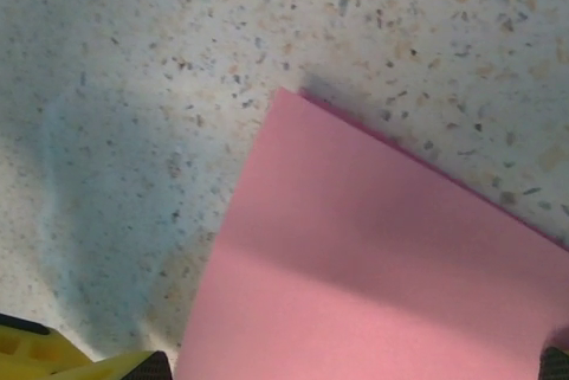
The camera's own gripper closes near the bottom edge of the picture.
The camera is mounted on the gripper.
Which way is the paper @ x=407, y=328, left or right of the gripper jaws?
right
If the hand keeps moving straight where it points, how far until the fingertips are level with the paper @ x=407, y=328 in cm? Digits only.
1.8
